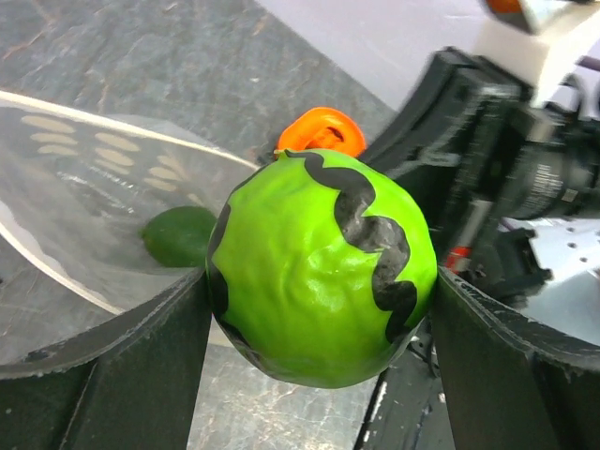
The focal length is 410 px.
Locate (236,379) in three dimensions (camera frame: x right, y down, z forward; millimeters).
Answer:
(-60, 147, 390)

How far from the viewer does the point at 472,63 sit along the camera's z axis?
18.2cm

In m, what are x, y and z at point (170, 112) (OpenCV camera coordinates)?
(-0.153, -0.133, 0.489)

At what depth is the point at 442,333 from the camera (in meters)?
0.121

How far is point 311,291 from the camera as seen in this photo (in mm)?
107

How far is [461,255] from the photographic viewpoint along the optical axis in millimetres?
203

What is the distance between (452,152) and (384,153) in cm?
3.2

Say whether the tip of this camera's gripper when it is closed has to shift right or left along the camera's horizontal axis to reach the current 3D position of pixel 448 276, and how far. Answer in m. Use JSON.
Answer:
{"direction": "right", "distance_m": 0.039}

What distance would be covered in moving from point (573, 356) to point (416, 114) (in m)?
0.144

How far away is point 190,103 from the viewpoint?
0.507 metres

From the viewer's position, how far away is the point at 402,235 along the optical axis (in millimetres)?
115

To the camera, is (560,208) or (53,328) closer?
(560,208)

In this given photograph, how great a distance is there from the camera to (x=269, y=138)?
21.10 inches

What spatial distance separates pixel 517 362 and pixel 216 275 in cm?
8.3

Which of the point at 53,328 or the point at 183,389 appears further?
the point at 53,328

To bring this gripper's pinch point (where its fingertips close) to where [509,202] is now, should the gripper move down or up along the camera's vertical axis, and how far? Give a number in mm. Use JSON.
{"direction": "up", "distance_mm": 30}

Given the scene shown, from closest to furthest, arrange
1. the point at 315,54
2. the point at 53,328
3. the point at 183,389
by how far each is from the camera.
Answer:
1. the point at 183,389
2. the point at 53,328
3. the point at 315,54

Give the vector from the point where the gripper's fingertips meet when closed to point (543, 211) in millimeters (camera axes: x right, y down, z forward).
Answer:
(119, -26, 53)

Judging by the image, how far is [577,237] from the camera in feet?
1.288

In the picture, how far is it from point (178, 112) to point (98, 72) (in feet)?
0.309

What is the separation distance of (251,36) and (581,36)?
1.724ft

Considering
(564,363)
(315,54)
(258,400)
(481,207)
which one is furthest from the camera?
(315,54)

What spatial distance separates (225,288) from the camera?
0.392 feet

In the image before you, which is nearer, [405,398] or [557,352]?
[557,352]

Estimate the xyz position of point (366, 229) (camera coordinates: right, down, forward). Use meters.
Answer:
(0.018, 0.001, 0.111)

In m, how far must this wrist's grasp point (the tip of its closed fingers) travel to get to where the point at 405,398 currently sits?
0.368

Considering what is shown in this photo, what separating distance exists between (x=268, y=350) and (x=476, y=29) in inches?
24.02
